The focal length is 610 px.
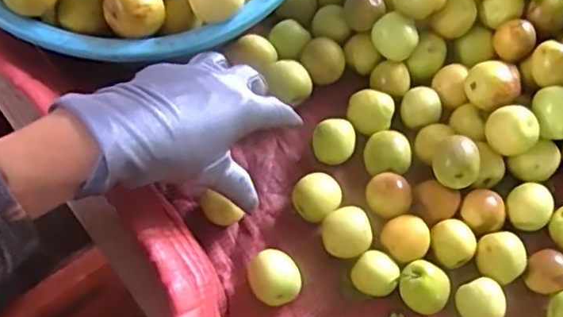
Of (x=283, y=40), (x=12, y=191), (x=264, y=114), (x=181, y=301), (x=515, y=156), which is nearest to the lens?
(x=12, y=191)

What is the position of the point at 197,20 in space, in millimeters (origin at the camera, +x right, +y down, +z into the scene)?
(-55, -91, 421)

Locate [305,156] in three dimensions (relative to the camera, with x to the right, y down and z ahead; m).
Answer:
(0.019, -0.001, 0.464)

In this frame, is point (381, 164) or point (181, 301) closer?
point (181, 301)

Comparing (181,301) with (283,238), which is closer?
(181,301)

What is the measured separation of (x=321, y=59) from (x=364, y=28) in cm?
4.1

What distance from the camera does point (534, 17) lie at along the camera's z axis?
464 mm

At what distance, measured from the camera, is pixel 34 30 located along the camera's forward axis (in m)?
0.409

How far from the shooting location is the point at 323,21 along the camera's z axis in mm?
495

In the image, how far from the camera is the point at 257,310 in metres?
0.414

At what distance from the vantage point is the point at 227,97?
1.192 ft

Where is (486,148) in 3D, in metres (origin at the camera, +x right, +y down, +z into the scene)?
(0.149, -0.007, 0.436)

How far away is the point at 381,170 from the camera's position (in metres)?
0.440

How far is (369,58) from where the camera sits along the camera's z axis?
47.9 cm

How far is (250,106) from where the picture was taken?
0.373 meters

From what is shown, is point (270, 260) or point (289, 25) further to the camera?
point (289, 25)

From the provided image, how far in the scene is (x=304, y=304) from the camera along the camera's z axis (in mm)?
417

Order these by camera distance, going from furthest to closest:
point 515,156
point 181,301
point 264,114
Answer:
point 515,156, point 264,114, point 181,301

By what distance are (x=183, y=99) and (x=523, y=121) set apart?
22.8 cm

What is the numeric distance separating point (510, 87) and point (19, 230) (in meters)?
0.325

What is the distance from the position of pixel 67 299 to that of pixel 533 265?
1.252 ft

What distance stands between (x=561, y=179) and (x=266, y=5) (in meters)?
0.253

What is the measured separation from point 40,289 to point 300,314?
0.237 m
